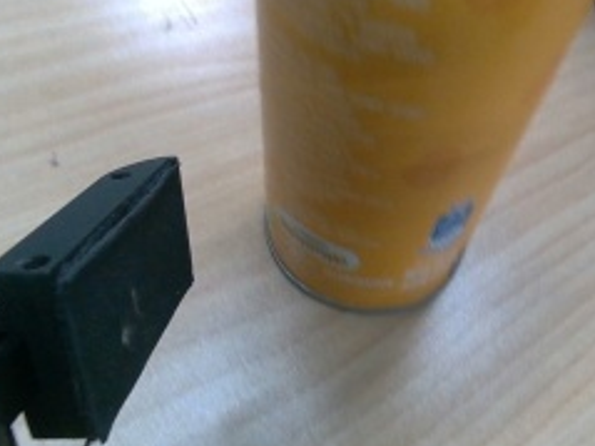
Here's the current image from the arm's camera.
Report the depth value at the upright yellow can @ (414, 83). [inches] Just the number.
3.6
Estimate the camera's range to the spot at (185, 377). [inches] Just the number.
6.2
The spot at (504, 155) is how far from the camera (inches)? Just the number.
4.7
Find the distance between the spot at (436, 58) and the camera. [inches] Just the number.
3.4
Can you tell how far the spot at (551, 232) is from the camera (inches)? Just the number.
7.2
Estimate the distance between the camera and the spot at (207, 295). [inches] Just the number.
6.7
